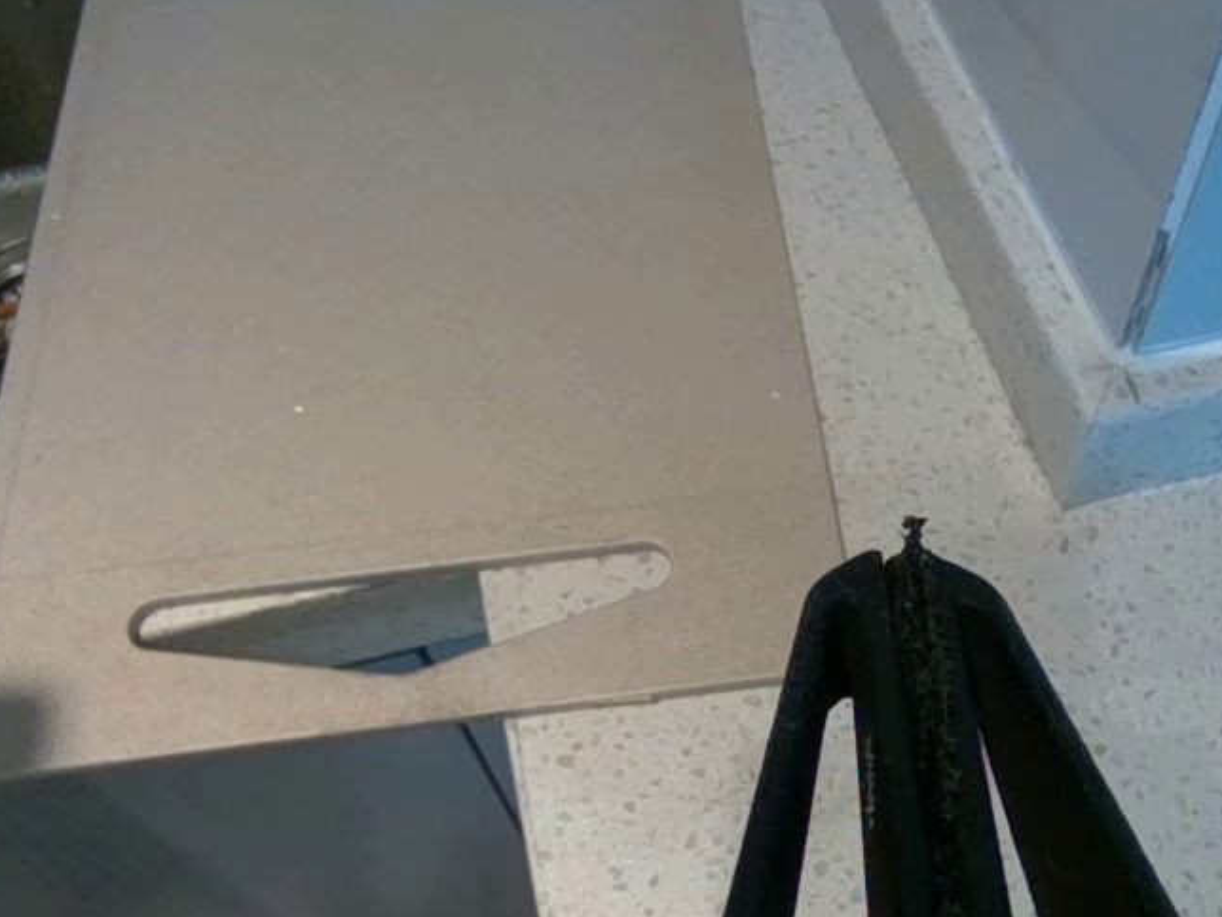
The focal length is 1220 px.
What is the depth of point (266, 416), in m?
0.383
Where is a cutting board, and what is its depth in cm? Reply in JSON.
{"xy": [412, 340], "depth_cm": 39.8}
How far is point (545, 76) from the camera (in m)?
0.457
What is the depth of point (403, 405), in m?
0.386
